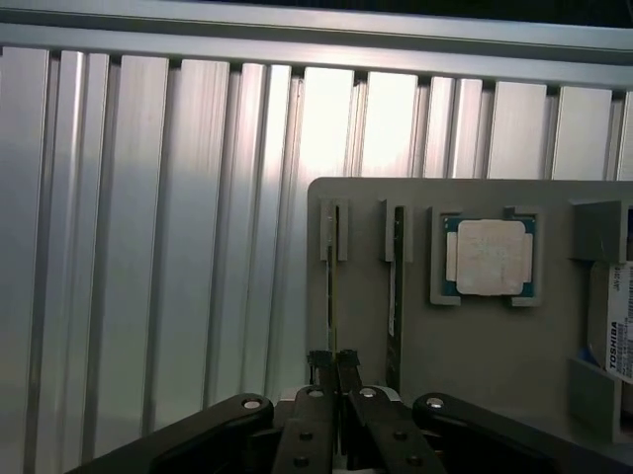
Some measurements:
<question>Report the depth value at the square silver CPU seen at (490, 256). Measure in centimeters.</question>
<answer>~22.2 centimeters</answer>
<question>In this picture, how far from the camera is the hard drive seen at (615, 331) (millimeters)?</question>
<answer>~203 millimeters</answer>
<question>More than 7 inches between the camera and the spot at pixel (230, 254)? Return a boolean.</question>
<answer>True</answer>
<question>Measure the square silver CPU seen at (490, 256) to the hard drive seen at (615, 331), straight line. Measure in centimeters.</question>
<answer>~7.3 centimeters</answer>
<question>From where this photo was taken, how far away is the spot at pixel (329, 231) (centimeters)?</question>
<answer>~22.2 centimeters</answer>
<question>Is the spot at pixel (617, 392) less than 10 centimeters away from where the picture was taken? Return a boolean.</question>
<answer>False</answer>
